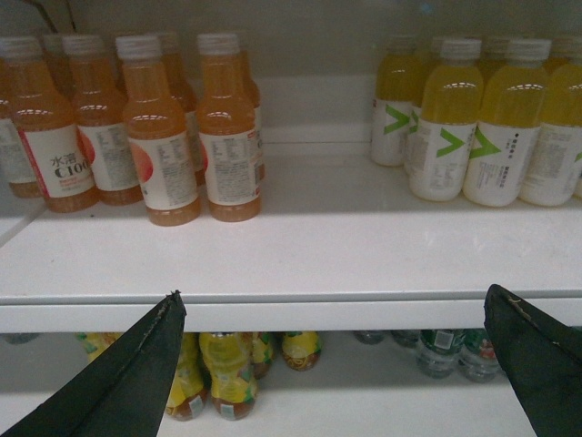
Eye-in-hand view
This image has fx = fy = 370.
Operator: Tell me the distance from the viewpoint to the bottle at column 155, row 118. I need it in mm. Digits only.
Robot: 366
Operator: left or right of the jaws: the bottle at column 155, row 118
Robot: left
